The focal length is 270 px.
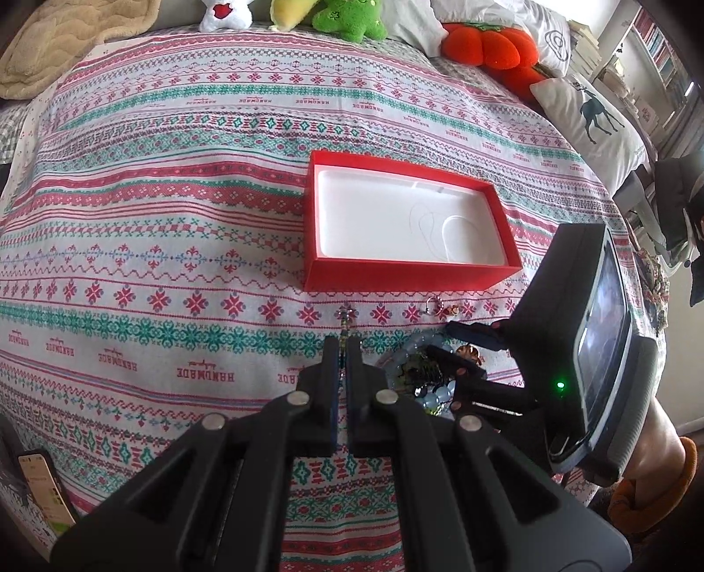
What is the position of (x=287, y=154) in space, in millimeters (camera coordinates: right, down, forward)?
(-51, -120, 242)

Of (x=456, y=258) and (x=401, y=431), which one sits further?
(x=456, y=258)

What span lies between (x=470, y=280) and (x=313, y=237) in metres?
0.136

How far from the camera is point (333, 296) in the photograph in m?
0.210

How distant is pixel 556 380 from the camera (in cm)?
6.6

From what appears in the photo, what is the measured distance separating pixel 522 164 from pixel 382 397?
1.548 ft

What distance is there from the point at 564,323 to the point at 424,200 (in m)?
0.178

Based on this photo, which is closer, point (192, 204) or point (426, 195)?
point (192, 204)

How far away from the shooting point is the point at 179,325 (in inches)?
6.32

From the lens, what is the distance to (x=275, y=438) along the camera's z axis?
6.2 centimetres

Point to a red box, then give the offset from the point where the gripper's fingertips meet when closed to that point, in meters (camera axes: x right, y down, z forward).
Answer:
[408, 276], offset (0.050, -0.035, 0.061)

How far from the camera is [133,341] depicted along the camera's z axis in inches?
5.60

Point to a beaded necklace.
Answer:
[347,317]

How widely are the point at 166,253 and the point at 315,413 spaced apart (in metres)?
0.162

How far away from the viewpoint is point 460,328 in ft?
0.661

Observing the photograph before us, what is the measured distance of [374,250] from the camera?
19.0 cm

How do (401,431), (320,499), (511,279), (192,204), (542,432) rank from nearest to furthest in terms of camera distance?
(401,431)
(542,432)
(320,499)
(192,204)
(511,279)

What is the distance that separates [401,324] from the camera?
0.211m

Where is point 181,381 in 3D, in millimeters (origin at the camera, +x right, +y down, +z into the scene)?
(-107, 70, 149)
